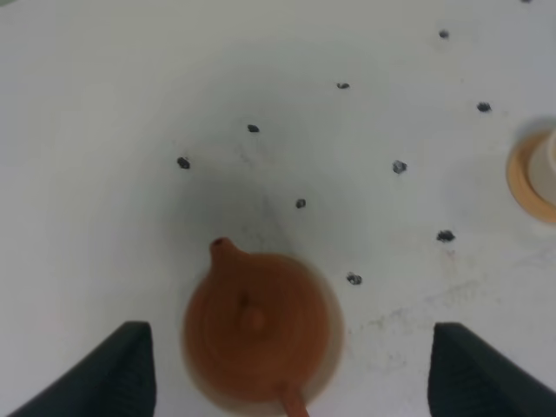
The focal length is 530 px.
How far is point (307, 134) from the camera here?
0.402 metres

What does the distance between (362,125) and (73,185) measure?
224mm

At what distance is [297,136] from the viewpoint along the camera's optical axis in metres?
0.402

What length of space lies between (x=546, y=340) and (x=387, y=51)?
0.785ft

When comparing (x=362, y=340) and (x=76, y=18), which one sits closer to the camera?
(x=362, y=340)

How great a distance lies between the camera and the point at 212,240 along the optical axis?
379 millimetres

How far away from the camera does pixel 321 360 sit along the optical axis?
0.320 metres

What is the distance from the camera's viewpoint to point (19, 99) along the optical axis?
432mm

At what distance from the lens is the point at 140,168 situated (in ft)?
1.323

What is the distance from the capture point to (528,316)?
346 millimetres

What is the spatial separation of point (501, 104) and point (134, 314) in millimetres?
307

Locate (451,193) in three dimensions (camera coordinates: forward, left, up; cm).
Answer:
(37.7, -12.4, 0.9)

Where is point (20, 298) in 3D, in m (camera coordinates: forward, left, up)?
(0.376, 0.180, -0.065)

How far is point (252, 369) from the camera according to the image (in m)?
0.296

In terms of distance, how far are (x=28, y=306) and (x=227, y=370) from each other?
0.538 ft

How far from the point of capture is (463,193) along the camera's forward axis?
0.377 m

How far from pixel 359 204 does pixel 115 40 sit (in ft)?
0.809

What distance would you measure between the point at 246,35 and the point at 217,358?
0.866 feet

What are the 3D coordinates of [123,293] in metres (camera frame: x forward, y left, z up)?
(0.371, 0.107, -0.061)
